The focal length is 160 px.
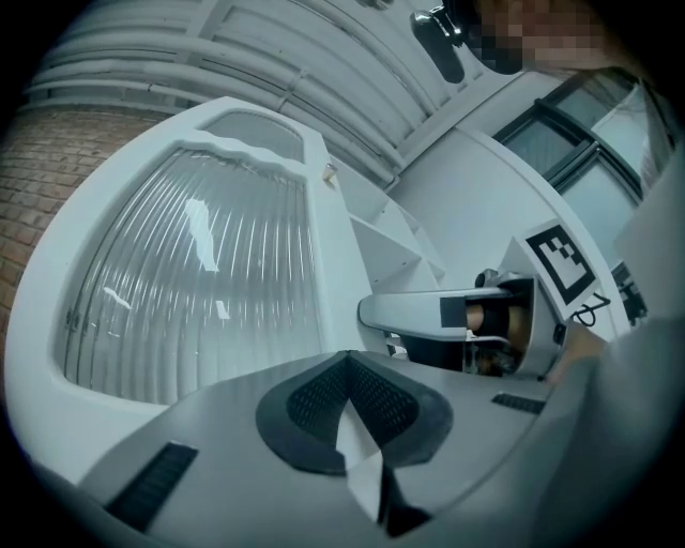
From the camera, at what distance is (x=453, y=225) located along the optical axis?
0.97 meters

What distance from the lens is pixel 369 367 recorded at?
8.1cm

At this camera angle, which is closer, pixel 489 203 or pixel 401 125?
pixel 489 203

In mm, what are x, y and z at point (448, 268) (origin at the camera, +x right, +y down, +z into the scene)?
(693, -29, 966)

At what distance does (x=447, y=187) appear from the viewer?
1.02m

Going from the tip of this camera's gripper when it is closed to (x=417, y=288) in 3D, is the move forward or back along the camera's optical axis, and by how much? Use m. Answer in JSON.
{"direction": "forward", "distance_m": 0.394}

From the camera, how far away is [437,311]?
9.3 centimetres

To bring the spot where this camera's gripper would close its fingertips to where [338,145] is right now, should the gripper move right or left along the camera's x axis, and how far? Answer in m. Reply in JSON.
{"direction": "left", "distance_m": 0.047}

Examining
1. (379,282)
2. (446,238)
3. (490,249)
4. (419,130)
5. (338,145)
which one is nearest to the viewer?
(379,282)

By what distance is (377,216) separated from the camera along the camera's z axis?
2.271 ft

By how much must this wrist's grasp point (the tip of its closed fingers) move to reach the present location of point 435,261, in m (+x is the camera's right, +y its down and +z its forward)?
(0.433, -0.107, 0.619)

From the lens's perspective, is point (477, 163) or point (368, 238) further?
point (477, 163)

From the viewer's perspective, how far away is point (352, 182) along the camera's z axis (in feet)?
1.81

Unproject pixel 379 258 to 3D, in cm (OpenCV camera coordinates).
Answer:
(10.1, -4.1, 46.1)

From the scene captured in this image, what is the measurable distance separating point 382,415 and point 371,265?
1.435 feet

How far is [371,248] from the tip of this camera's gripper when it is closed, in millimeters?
326

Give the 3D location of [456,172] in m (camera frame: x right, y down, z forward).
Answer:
(0.853, -0.762, 0.973)

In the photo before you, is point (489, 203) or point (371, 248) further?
point (489, 203)

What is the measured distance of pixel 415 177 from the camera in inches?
49.40

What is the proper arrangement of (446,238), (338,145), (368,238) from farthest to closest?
(446,238)
(338,145)
(368,238)

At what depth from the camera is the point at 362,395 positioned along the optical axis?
84 millimetres

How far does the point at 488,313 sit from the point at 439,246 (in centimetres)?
113.0

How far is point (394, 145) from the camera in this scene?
1.29 metres

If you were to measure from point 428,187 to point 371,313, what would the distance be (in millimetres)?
1425

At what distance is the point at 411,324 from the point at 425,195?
4.591ft

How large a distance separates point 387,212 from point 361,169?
0.71 metres

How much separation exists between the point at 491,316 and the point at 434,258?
2.439ft
